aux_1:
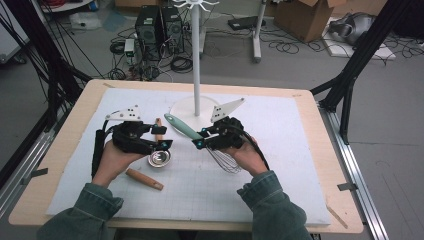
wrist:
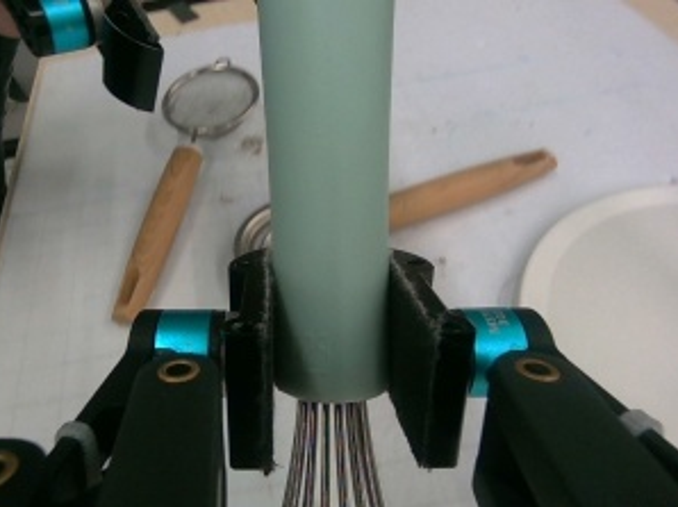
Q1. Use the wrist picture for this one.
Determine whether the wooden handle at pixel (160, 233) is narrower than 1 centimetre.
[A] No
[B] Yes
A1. A

